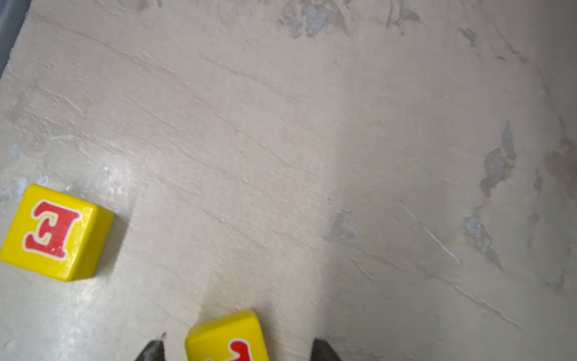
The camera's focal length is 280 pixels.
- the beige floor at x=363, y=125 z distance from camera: 16.0 centimeters
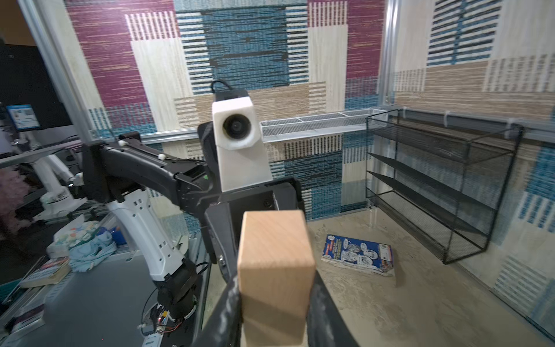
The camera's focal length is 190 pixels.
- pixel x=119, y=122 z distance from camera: 62.4 centimeters
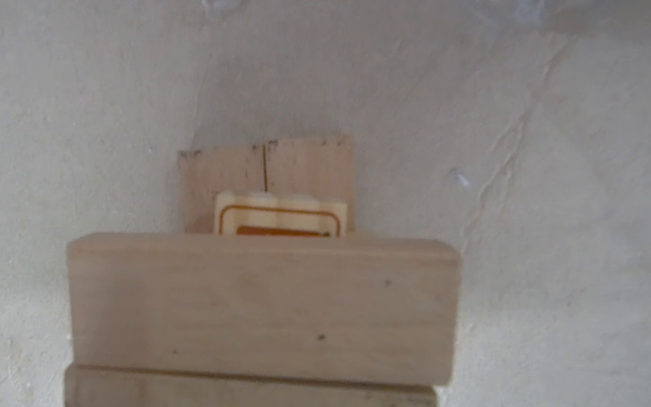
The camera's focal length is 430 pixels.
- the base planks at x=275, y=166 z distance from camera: 12.3 centimeters
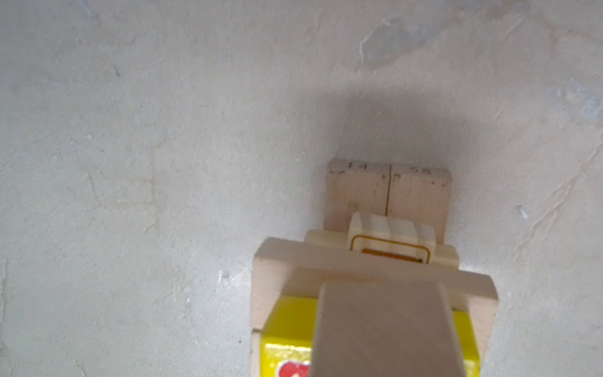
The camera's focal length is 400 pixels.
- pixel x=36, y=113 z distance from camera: 19.4 centimeters
